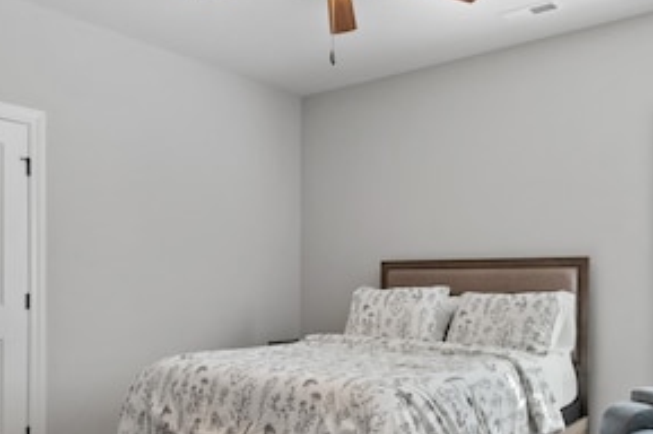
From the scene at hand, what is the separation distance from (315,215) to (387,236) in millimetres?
803

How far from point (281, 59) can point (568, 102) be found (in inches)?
80.9

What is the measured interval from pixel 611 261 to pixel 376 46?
2.12 metres

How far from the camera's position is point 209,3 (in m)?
3.97

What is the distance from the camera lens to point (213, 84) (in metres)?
5.05

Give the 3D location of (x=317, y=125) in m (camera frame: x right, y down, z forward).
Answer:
(-0.05, -0.76, 5.67)

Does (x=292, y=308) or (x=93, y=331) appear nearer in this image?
(x=93, y=331)

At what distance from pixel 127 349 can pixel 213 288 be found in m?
0.81

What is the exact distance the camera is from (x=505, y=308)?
12.5ft

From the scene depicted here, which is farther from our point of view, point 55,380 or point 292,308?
point 292,308

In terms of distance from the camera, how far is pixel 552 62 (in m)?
4.27

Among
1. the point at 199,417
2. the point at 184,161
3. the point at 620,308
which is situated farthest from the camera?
the point at 184,161

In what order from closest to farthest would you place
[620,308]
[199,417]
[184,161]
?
1. [199,417]
2. [620,308]
3. [184,161]

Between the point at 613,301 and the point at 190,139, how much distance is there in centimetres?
310

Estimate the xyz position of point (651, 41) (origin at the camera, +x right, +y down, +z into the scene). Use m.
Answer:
(1.95, -1.03, 3.84)

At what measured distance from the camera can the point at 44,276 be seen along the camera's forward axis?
13.1 feet

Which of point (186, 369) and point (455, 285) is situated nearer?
point (186, 369)

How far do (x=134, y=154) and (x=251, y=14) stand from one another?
1.22 m

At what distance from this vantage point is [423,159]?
16.1 feet

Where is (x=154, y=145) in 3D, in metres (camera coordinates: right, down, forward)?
(-1.15, -0.46, 4.61)

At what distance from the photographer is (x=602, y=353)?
3.83 meters

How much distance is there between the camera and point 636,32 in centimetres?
391

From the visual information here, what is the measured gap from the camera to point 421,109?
496 centimetres
